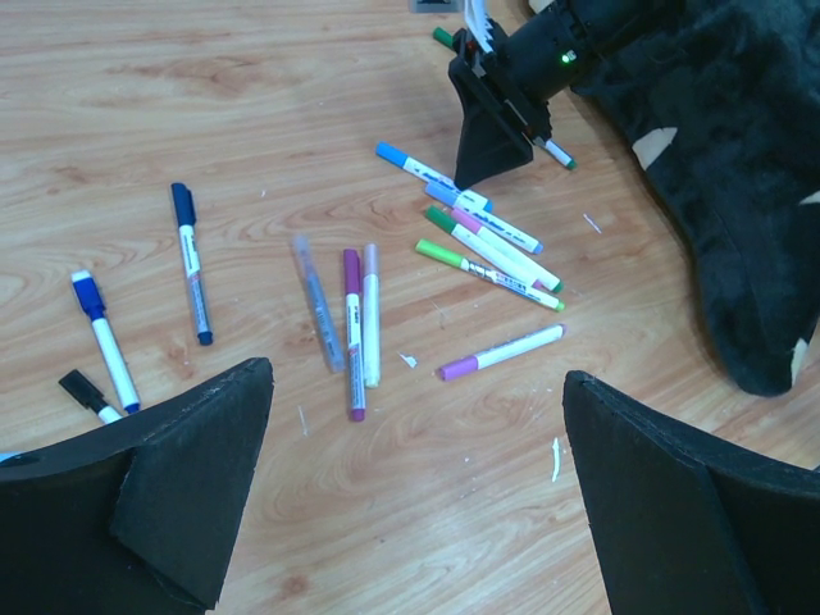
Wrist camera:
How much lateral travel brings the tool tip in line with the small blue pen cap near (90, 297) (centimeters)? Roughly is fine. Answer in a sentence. Relative to the jaws, the side-to-side position of the small blue pen cap near (90, 297) is 23 centimeters left.
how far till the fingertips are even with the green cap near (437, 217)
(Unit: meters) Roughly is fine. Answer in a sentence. Ignoring sideways offset, the green cap near (437, 217) is ahead of the fingertips along the approach axis by 0.28 meters.
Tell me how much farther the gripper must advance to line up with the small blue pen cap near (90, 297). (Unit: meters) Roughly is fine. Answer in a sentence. The remaining forward travel before the fingers are even with the small blue pen cap near (90, 297) is 0.14 meters.
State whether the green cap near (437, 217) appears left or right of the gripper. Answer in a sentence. Relative to the end effector, the green cap near (437, 217) falls on the right.
